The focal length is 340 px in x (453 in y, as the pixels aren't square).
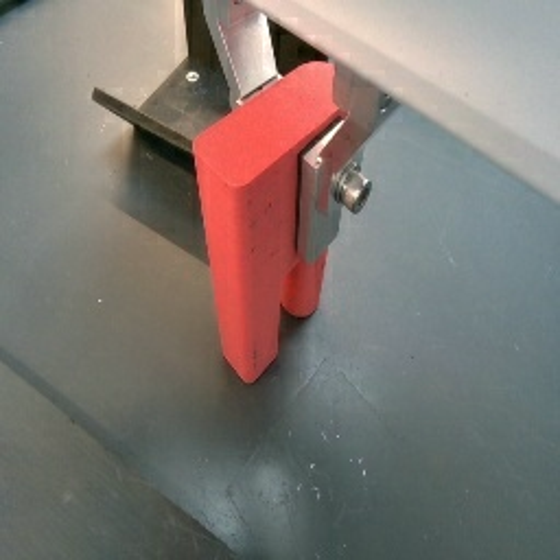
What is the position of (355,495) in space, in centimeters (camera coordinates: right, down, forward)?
(3.9, 7.6, 16.0)

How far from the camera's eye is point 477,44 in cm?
6.1

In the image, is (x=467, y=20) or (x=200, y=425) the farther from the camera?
(x=200, y=425)

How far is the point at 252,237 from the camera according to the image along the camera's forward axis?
0.118m

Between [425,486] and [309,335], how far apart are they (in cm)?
8.0

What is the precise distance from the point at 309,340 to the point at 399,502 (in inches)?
2.90

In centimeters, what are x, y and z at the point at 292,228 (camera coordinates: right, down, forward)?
(0.7, -1.5, 13.4)

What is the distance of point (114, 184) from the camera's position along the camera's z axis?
230mm

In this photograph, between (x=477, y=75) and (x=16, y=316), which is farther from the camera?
(x=16, y=316)

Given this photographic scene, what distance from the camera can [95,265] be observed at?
0.202m

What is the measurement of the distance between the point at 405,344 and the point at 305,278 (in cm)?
6.8

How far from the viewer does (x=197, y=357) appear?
0.183 m

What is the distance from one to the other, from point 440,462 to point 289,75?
6.04 inches

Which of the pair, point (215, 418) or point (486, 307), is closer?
point (215, 418)

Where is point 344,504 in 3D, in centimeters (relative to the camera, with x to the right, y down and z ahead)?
(3.3, 7.8, 15.8)

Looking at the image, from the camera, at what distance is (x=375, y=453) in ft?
0.553

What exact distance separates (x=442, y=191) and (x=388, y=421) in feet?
0.474

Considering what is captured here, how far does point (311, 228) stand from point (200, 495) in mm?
104

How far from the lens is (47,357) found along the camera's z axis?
0.176 m

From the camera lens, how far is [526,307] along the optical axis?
0.697 feet

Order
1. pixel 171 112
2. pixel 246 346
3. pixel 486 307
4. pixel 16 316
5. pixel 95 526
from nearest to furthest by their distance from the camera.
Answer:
1. pixel 95 526
2. pixel 246 346
3. pixel 16 316
4. pixel 486 307
5. pixel 171 112

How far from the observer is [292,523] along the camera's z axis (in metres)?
0.153

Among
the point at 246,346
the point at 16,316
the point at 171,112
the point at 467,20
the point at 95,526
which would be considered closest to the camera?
the point at 467,20
